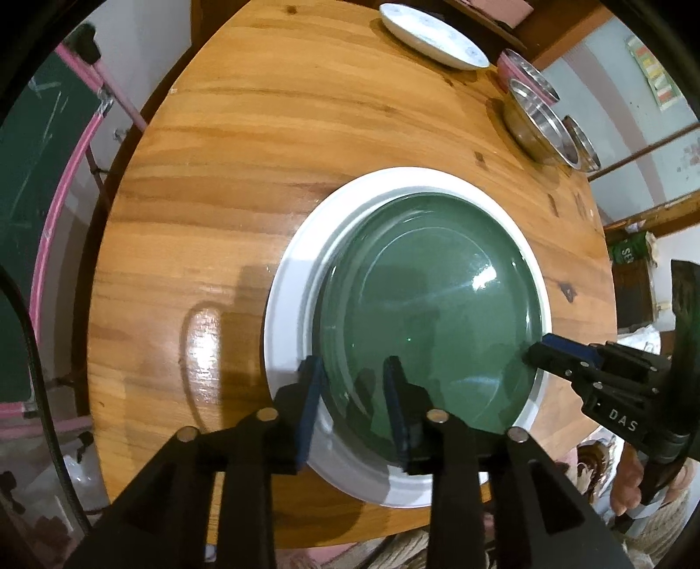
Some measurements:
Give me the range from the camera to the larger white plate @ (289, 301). 124 mm
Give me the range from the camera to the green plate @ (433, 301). 155 mm
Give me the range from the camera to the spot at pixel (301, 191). 154 mm
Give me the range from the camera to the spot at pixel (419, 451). 66 mm
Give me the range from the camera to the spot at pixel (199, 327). 126 mm
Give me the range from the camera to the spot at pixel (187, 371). 120 mm
